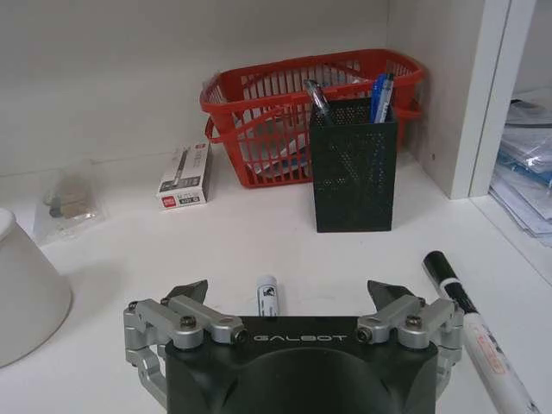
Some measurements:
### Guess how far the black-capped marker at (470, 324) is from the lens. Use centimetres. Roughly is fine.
It's roughly 22 cm from the lens.

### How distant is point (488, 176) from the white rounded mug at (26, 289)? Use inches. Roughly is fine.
Roughly 17 in in a straight line.

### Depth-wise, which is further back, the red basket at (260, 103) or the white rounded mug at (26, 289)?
The red basket is deeper.

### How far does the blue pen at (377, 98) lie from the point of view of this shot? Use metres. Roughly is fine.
Approximately 0.31 m.

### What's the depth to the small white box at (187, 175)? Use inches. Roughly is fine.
Depth: 17 in.

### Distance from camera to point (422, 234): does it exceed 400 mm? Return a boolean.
false

